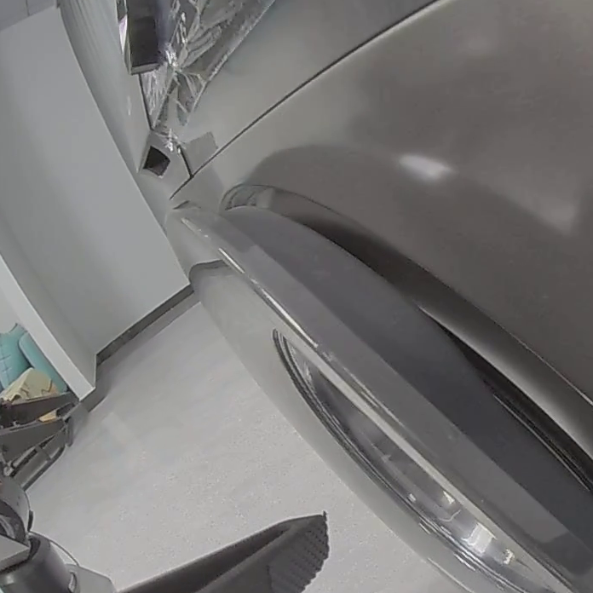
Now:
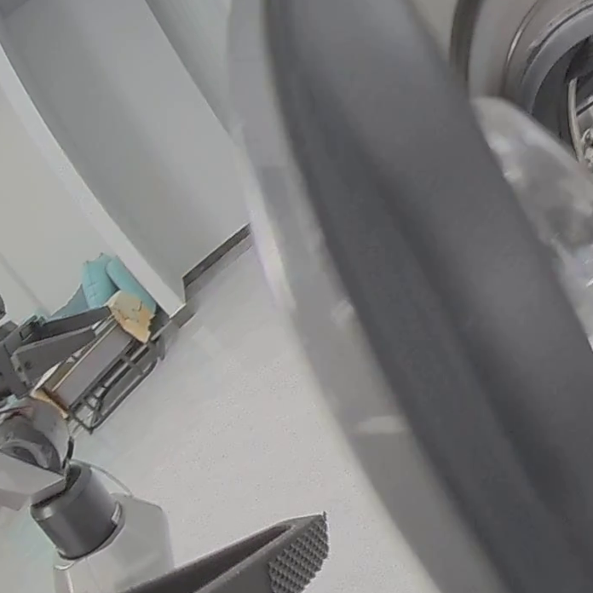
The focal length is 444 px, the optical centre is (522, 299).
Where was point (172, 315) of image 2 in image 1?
[81, 398]
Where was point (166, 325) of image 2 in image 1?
[75, 408]
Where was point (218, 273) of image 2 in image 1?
[132, 352]
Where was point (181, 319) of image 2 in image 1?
[91, 403]
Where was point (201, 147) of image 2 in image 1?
[121, 220]
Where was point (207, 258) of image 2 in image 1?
[123, 335]
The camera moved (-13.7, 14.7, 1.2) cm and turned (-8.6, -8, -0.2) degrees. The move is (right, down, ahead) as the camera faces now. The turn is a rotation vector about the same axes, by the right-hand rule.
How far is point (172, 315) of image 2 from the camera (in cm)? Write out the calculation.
Same point in image 1: (81, 398)
Lens distortion: too large to triangulate
Depth ≈ 223.0 cm
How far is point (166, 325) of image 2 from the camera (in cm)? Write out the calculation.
Same point in image 1: (75, 408)
Lens distortion: too large to triangulate
Depth ≈ 217.7 cm
